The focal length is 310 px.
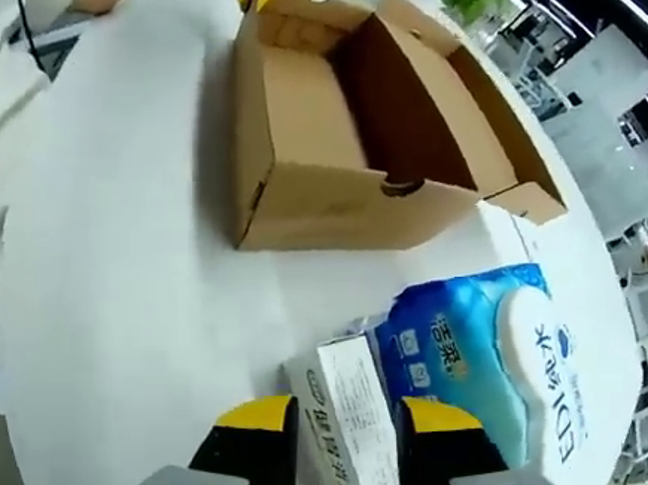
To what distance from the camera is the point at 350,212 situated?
0.537 ft

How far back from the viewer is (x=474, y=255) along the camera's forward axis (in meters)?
0.26

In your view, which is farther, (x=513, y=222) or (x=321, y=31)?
(x=513, y=222)

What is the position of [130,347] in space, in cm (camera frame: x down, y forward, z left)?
(5.5, 13.9, 10.5)

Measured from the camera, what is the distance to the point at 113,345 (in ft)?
0.44

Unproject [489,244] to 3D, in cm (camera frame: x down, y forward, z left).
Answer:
(0.1, 27.6, -16.1)

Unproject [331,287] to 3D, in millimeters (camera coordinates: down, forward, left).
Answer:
(29, 197, -5)

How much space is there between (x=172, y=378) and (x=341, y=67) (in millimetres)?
307

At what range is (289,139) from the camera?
220 millimetres

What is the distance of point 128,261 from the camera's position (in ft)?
0.50

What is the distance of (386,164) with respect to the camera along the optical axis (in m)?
0.24

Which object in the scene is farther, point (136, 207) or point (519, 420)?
point (136, 207)

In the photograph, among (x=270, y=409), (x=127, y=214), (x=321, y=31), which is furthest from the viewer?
(x=321, y=31)

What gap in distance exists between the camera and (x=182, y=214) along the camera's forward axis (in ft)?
0.56

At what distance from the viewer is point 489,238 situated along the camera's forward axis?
0.28m

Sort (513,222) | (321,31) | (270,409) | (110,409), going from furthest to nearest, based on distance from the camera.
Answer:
(513,222) → (321,31) → (110,409) → (270,409)

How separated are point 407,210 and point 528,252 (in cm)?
23.2

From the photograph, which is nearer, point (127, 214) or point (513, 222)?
point (127, 214)

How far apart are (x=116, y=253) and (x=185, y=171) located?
65 mm

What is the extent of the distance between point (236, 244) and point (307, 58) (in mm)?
206

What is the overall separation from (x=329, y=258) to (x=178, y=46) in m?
0.21

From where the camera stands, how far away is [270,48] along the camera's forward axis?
254 mm

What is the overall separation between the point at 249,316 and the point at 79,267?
10.6 centimetres
